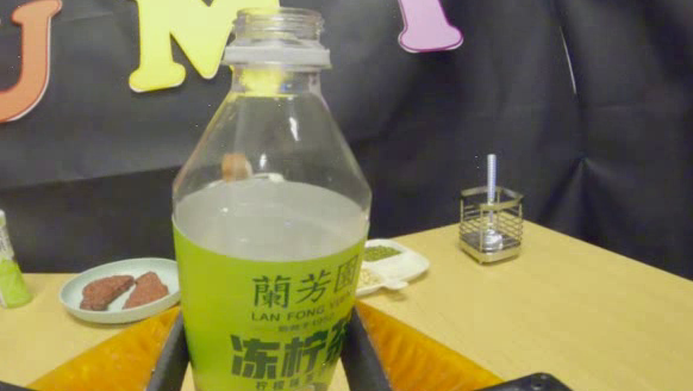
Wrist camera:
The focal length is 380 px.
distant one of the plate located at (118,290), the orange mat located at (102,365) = plate
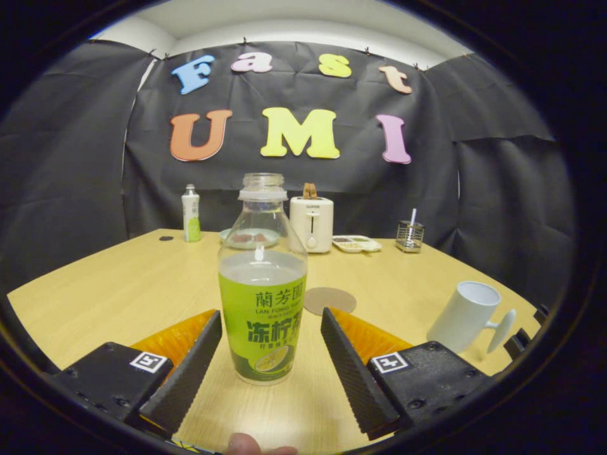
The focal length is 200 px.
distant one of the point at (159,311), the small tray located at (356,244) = small tray located at (356,244)
